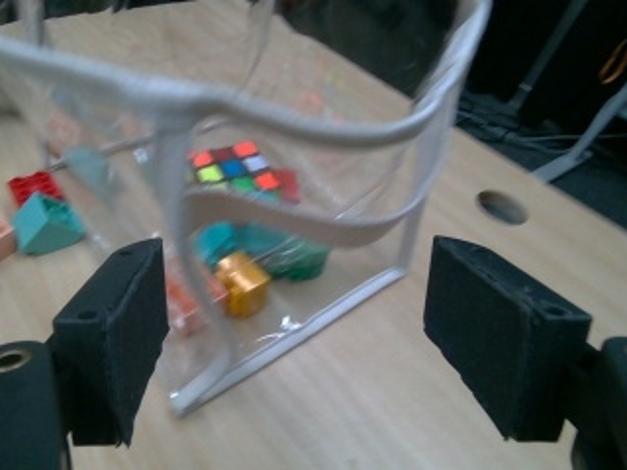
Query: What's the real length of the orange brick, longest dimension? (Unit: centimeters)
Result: 4.3 cm.
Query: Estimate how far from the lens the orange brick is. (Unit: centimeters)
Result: Roughly 26.8 cm from the viewpoint.
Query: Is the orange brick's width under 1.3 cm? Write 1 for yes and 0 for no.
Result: 0
